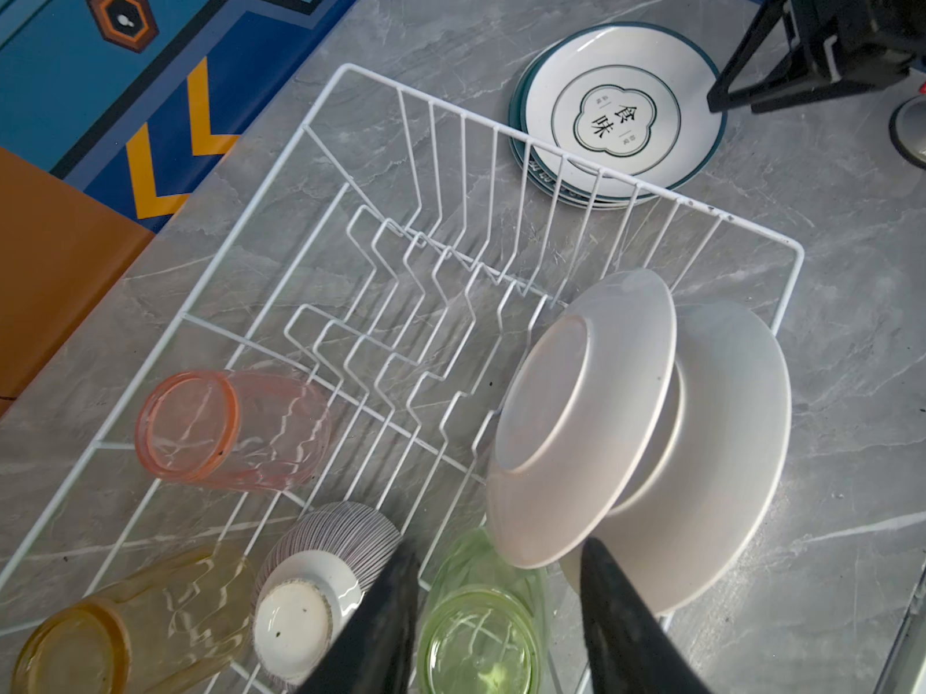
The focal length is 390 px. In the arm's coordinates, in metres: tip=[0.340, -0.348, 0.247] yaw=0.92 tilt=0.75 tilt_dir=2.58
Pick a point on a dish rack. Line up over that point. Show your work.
Dish rack: at (390, 336)
Going straight down, the gripper lands at: (515, 510)
Offset right in the picture ~ -0.115 m
Offset up in the picture ~ 0.126 m
Picture right, in the arm's axes = (cos(yaw), sin(yaw)) = (cos(0.92), sin(0.92)) = (0.606, 0.796)
Picture up, in the arm's axes = (-sin(yaw), cos(yaw)) = (-0.796, 0.606)
Move = offset right * picture right + offset up * picture up = -0.115 * (0.606, 0.796) + 0.126 * (-0.796, 0.606) = (-0.170, -0.015) m
New position = tip + move = (0.340, -0.348) + (-0.170, -0.015) = (0.170, -0.363) m
Distance to move = sqrt((-0.170)**2 + (-0.015)**2) = 0.171 m
Lined up before moving (within 0.02 m)? 0.171 >= 0.02, so no
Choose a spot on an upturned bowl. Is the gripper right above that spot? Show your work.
Upturned bowl: at (318, 576)
Going straight down, the gripper lands at: (515, 510)
Offset right in the picture ~ -0.123 m
Offset up in the picture ~ -0.040 m
Picture right, in the arm's axes = (cos(yaw), sin(yaw)) = (cos(0.92), sin(0.92)) = (0.606, 0.796)
Picture up, in the arm's axes = (-sin(yaw), cos(yaw)) = (-0.796, 0.606)
Move = offset right * picture right + offset up * picture up = -0.123 * (0.606, 0.796) + (-0.040) * (-0.796, 0.606) = (-0.043, -0.122) m
New position = tip + move = (0.340, -0.348) + (-0.043, -0.122) = (0.297, -0.470) m
Distance to move = sqrt((-0.043)**2 + (-0.122)**2) = 0.129 m
Lined up (within 0.02 m)? 0.129 >= 0.02, so no
